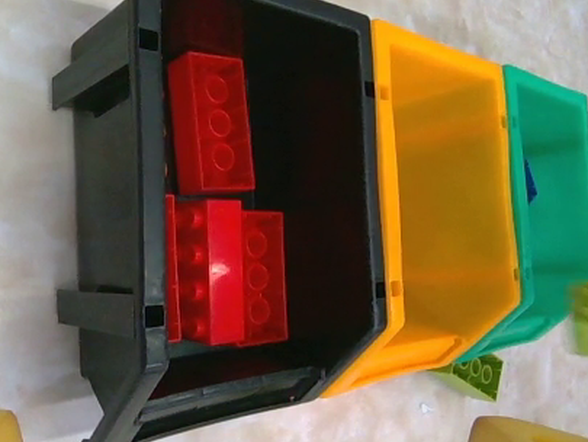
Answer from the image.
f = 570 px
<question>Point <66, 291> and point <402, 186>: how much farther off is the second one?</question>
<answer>160 millimeters</answer>
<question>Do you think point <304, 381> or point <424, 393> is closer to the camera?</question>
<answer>point <304, 381></answer>
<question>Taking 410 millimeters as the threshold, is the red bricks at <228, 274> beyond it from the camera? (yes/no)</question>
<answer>no</answer>
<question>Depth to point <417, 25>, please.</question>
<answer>433 millimeters</answer>
